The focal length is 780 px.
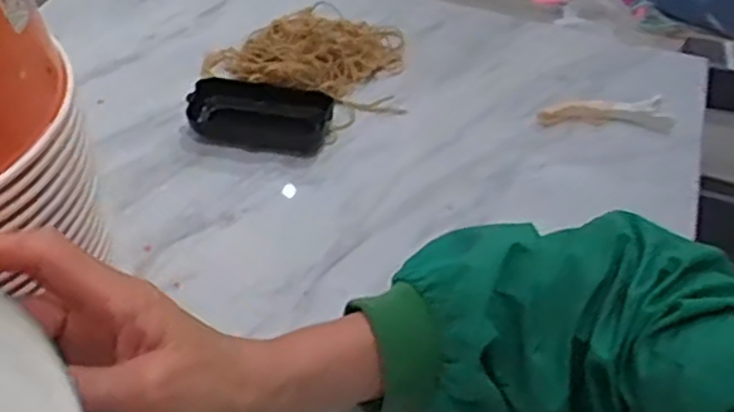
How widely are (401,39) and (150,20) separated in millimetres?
231

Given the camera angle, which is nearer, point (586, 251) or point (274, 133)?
point (586, 251)

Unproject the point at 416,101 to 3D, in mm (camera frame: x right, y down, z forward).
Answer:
(41, -87, 651)

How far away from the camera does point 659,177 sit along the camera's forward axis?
60.8 cm

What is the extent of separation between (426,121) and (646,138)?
0.177 m

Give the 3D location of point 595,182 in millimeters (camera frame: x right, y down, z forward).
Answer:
(178, -18, 610)

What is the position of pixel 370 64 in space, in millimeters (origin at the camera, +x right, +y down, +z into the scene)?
(3, -121, 670)

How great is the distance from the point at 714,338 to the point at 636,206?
230 millimetres

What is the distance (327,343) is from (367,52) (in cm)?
34.8

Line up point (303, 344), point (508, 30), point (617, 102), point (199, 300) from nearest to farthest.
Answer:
point (303, 344)
point (199, 300)
point (617, 102)
point (508, 30)

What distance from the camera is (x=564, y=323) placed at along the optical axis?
0.419 metres

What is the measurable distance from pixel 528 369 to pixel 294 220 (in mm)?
206

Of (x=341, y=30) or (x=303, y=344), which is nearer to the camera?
(x=303, y=344)

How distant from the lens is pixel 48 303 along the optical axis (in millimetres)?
340

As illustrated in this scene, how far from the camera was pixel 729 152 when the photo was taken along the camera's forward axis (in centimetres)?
74.0

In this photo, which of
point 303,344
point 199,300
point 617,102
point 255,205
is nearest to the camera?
point 303,344

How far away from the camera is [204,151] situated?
1.973 ft

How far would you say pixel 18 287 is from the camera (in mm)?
340

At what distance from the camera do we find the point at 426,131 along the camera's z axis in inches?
25.04

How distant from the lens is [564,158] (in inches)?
24.42

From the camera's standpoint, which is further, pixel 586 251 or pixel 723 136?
pixel 723 136

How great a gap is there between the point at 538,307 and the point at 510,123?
0.266 m

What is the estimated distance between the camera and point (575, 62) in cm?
69.9
